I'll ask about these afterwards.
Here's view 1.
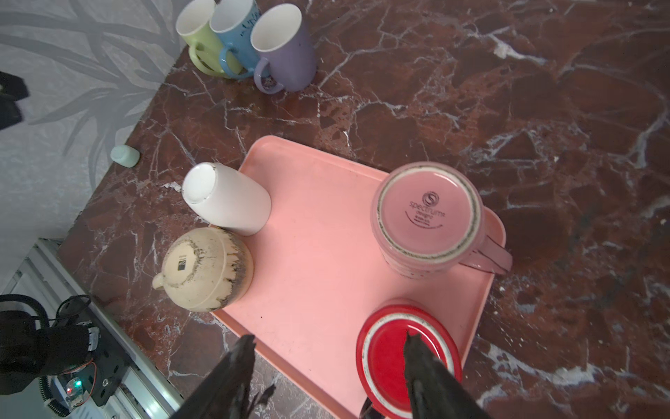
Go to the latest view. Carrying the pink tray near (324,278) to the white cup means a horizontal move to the left in the frame.
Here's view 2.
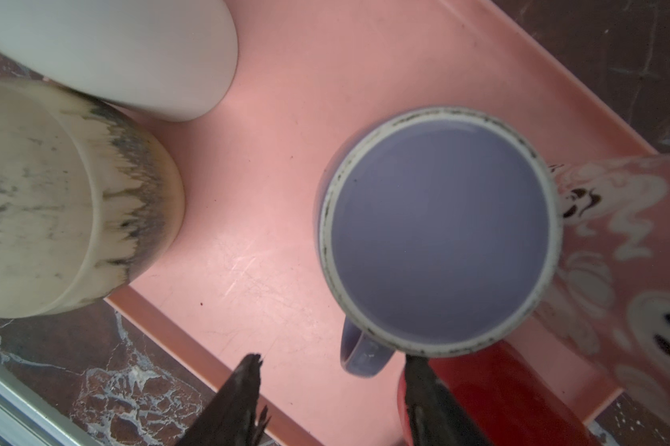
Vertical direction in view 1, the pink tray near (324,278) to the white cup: up.
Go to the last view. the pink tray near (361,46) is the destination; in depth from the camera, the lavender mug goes farther
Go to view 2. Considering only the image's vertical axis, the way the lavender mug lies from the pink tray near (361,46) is down.
